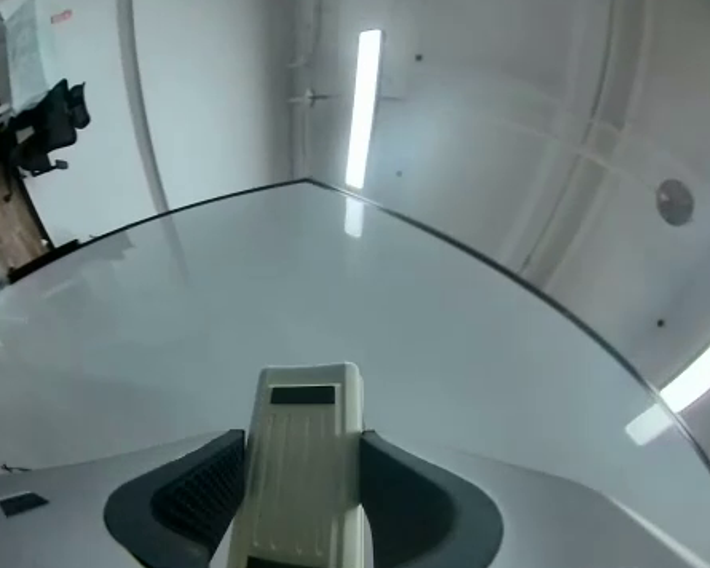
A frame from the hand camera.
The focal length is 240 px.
### Checking: how far is point (182, 469) from my camera right now? (in centimeters)
4.7

### Report the depth value at point (292, 380). (in centimeters)
9.7

### Can you tell me whether the cream eraser at pixel (299, 493) or point (216, 525) is closer to the camera?
point (216, 525)

### Point (270, 422): more than 6 cm from the lens or not? Reply YES or NO.
YES

